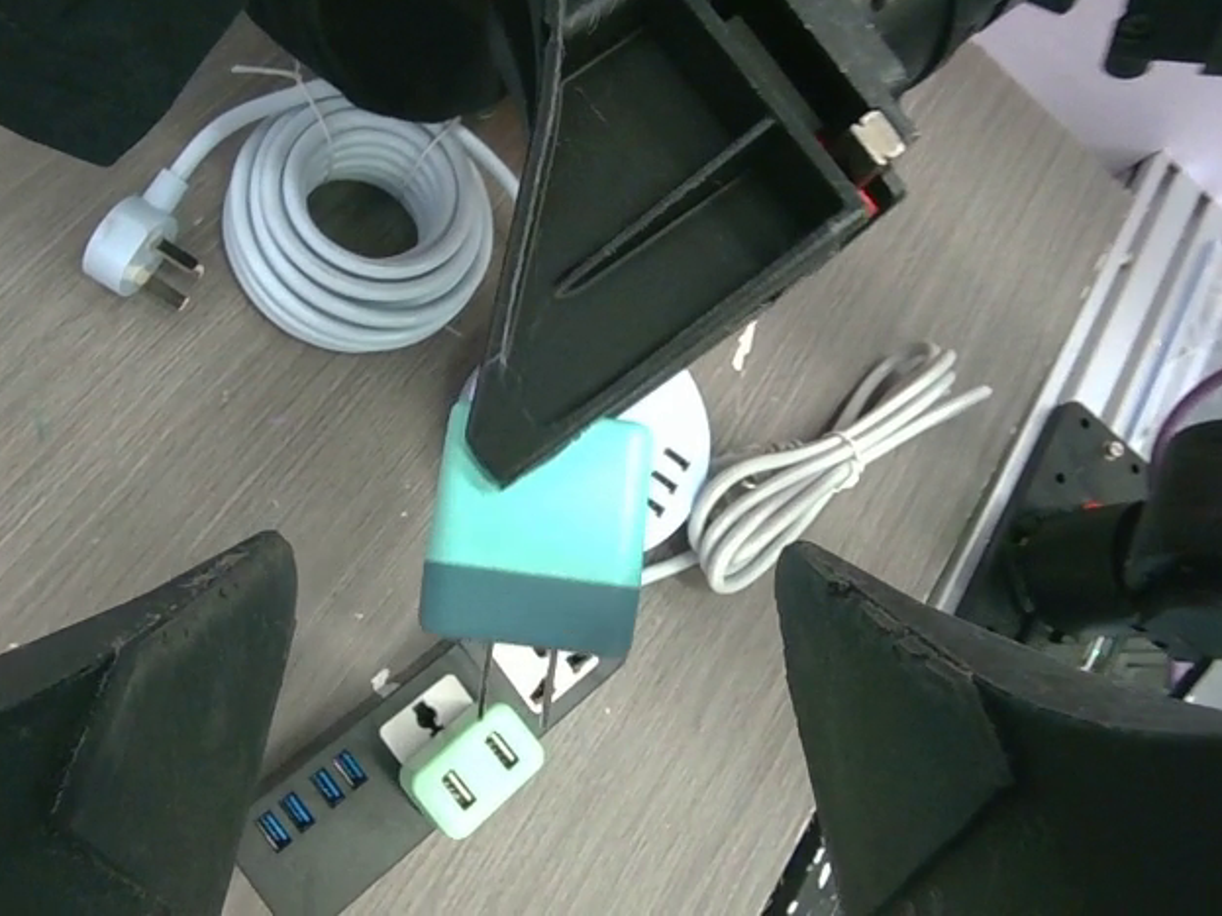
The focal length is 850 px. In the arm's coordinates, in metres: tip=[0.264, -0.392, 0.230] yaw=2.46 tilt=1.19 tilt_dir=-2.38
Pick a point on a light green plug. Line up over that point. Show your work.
Light green plug: pixel (481, 760)
Spot straight below the gripper: (520, 559)
Gap right in the picture ≈ 0.023 m (as if seen from straight overhead; perspective puts the point's pixel left of the landing spot)
Gap up in the picture ≈ -0.042 m
Picture right, in the arm's axes = (cos(yaw), sin(yaw)) = (cos(2.46), sin(2.46)) = (-0.777, 0.630)
Picture up, in the arm's axes = (-sin(yaw), cos(yaw)) = (-0.630, -0.777)
Move = gap right · picture right + gap up · picture up = 0.023 · (-0.777, 0.630) + (-0.042) · (-0.630, -0.777) = (0.009, 0.047) m
Goal = tip + move = (0.264, -0.392) + (0.009, 0.047) = (0.273, -0.345) m
Length of the move = √(0.009² + 0.047²) = 0.048 m
Already lined up (within 0.02 m)? 0.048 ≥ 0.02, so no
